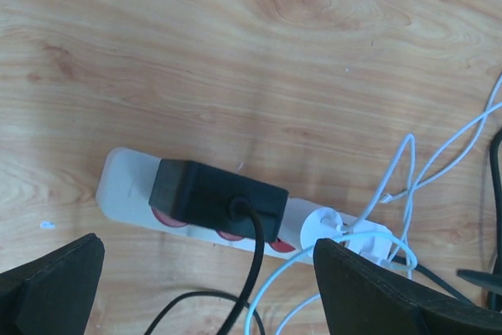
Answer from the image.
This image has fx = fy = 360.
distance camera to the black block plug at (x=217, y=198): 17.9 cm
the black block plug at (x=217, y=198) lateral position vs fingertips: 0.4 cm to the right
